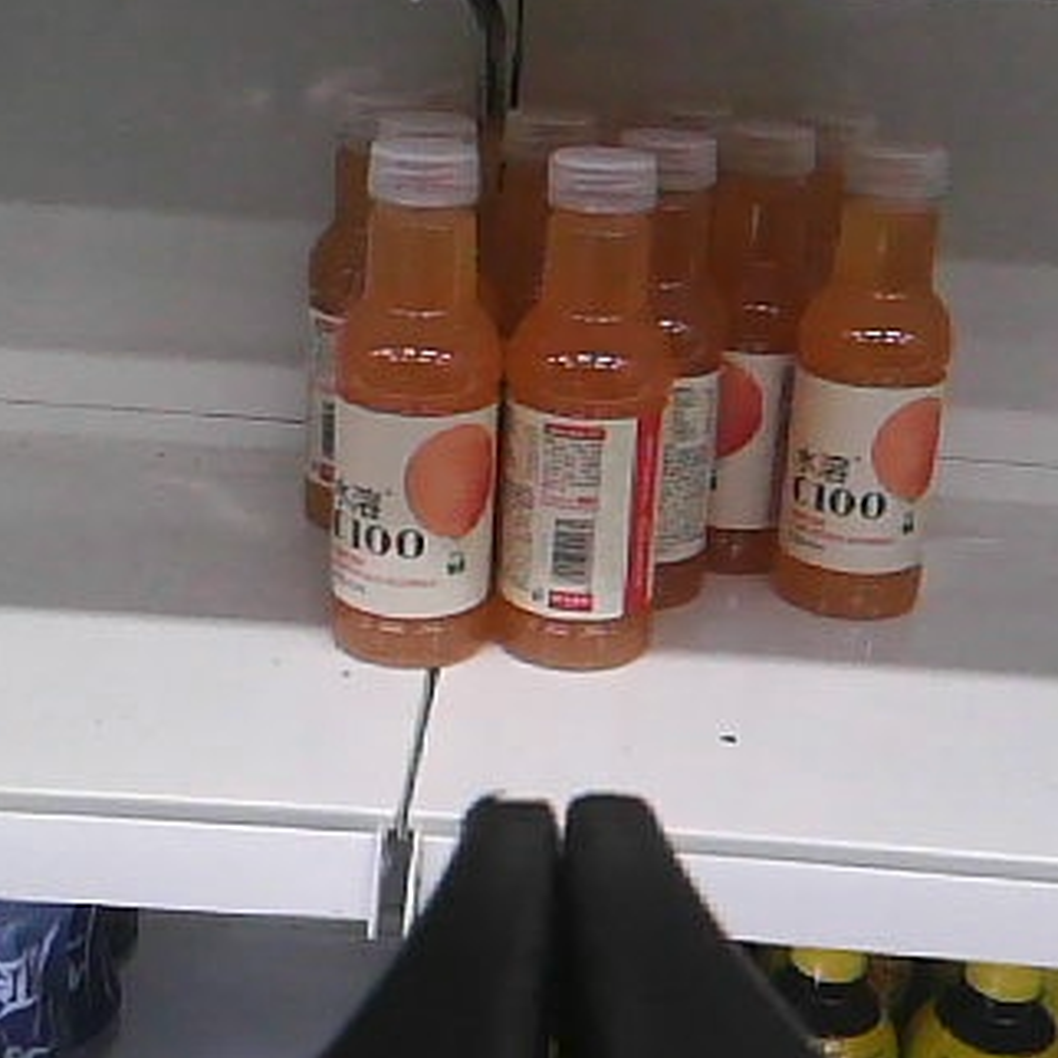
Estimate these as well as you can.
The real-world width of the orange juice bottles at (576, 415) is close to 0.057 m.
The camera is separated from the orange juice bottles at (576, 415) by 0.595 m.
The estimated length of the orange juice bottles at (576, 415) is 0.199 m.
